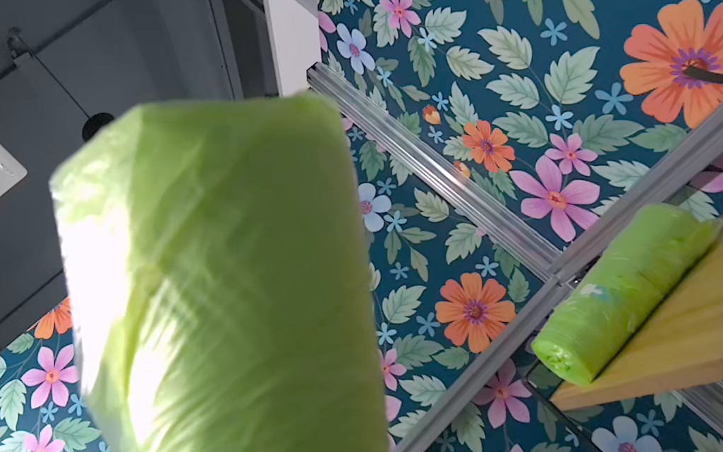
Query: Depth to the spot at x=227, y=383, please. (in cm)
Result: 7.4 cm
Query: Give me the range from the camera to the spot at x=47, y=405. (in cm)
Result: 62.8 cm
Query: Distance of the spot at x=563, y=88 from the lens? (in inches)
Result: 24.0 in
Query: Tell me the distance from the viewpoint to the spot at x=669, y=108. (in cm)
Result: 54.6 cm
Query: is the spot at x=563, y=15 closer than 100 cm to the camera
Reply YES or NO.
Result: YES
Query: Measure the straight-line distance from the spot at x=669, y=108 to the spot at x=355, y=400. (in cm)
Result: 56.6 cm
